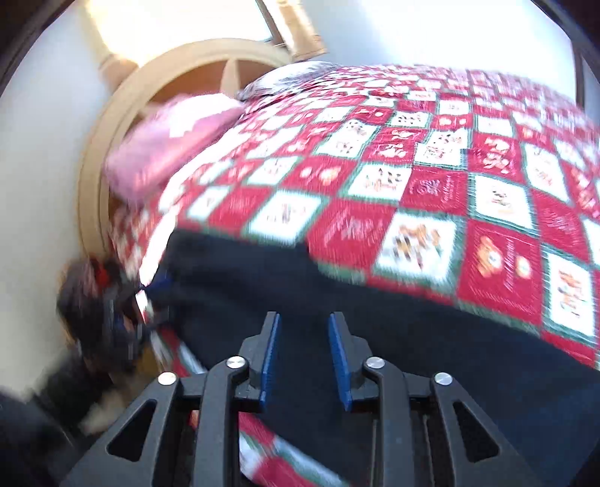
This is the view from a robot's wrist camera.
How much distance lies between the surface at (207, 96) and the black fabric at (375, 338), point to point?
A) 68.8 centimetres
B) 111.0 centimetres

B)

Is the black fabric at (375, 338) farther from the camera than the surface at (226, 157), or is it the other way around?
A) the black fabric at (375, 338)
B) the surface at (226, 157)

B)

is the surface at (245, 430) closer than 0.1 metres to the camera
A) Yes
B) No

B)

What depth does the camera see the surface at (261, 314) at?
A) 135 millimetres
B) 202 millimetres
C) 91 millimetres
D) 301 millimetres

B)

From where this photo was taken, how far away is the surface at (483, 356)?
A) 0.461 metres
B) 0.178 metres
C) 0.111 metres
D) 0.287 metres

C)

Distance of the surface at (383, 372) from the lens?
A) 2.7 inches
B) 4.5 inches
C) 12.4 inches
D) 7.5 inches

A)

